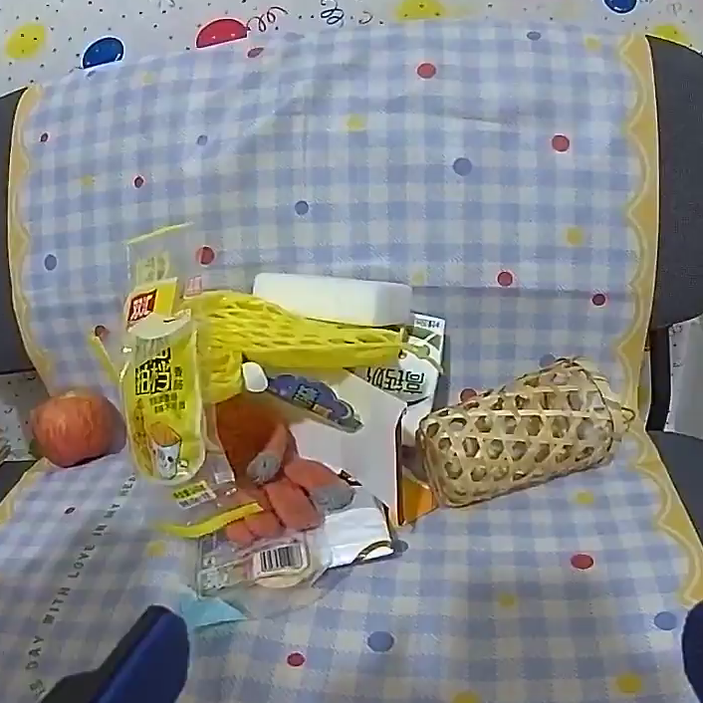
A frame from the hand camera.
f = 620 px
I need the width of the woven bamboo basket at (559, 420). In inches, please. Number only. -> 2.9
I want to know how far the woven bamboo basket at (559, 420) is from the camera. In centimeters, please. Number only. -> 42.5
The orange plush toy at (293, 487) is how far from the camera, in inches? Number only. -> 16.0
